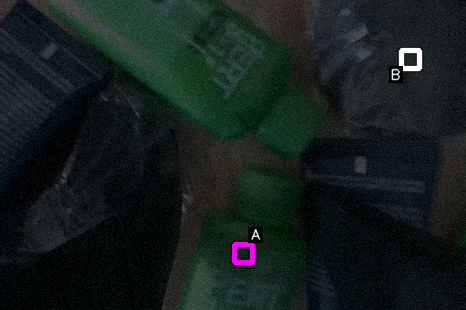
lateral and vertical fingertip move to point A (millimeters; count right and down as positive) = [-2, 8]
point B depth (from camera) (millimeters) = 100
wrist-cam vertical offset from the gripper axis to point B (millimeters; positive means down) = -48
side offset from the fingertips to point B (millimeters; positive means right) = 54
